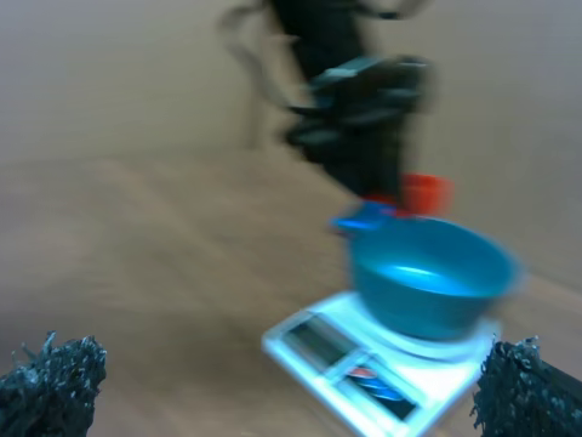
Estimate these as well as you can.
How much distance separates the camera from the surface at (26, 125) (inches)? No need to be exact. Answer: 32 in
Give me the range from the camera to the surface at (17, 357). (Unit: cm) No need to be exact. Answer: 35 cm
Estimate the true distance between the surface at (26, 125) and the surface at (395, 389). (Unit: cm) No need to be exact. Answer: 86 cm
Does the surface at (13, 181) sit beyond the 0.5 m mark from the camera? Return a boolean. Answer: True
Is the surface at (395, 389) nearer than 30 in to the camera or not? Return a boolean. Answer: True
